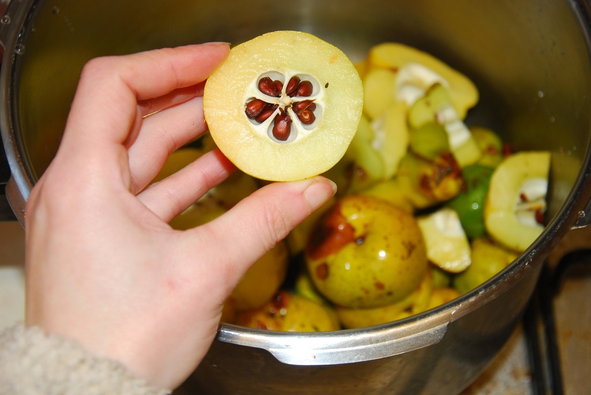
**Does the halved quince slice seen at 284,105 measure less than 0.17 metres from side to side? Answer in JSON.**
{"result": true}

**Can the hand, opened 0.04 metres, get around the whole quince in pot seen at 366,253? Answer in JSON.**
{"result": false}

